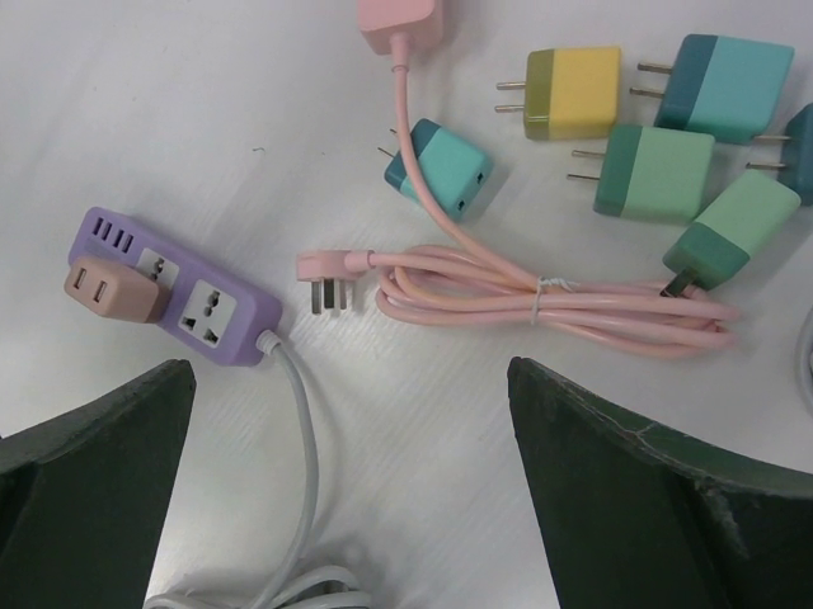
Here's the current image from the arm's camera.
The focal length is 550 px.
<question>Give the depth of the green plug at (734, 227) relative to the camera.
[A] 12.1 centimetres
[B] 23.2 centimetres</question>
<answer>[B] 23.2 centimetres</answer>
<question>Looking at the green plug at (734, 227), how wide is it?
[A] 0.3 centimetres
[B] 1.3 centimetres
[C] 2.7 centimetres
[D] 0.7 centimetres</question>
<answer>[C] 2.7 centimetres</answer>
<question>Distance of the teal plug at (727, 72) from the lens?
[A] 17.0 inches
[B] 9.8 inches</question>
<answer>[B] 9.8 inches</answer>
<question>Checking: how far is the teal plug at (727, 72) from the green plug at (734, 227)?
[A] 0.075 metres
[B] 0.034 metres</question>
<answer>[A] 0.075 metres</answer>
